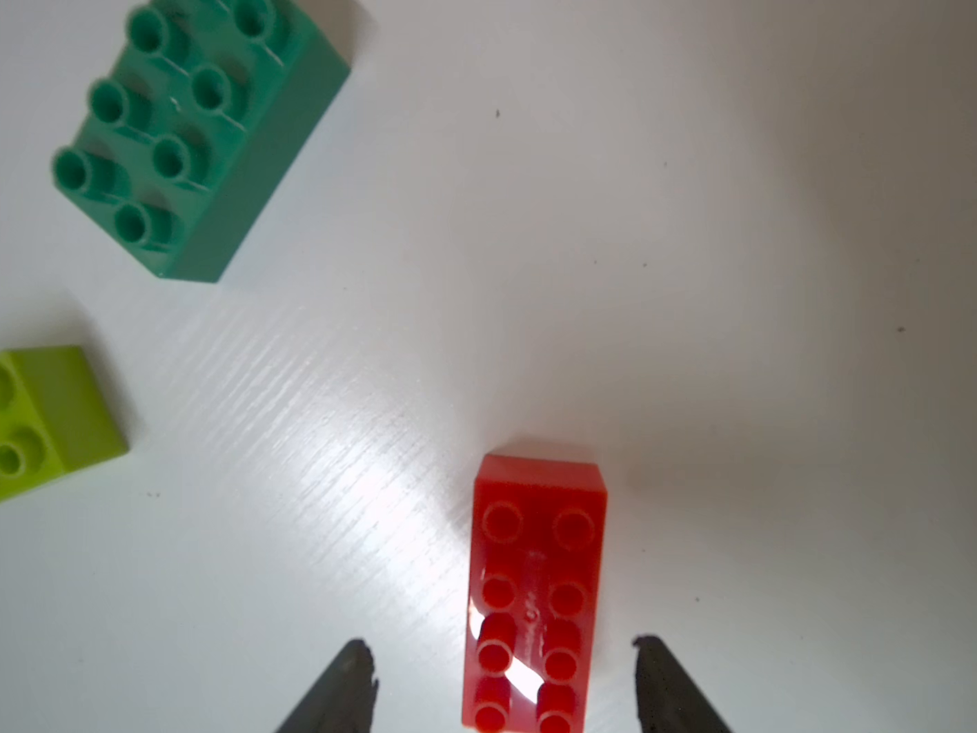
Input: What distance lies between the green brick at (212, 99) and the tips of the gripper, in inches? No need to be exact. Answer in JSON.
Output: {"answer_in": 5}
